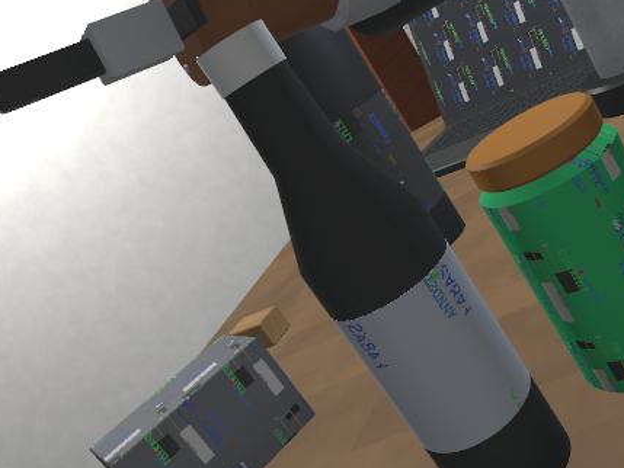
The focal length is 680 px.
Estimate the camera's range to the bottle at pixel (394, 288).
About 263 millimeters.
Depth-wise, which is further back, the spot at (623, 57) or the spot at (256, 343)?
The spot at (623, 57).
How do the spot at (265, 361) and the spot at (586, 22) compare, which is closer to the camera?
The spot at (265, 361).
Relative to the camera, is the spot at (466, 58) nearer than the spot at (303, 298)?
Nope.
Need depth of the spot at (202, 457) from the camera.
About 456 millimeters.
